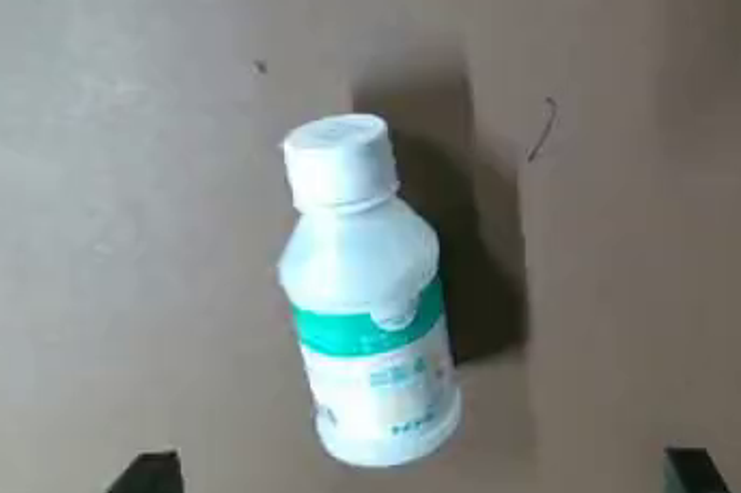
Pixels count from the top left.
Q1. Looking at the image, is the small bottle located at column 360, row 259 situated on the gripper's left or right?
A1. left

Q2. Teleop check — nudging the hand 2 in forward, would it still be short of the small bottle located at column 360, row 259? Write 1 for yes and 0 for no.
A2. 1

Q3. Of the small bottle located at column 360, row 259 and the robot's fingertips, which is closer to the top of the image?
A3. the small bottle located at column 360, row 259

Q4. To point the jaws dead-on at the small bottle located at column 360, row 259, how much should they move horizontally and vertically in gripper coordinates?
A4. left 0.9 in / up 0.8 in

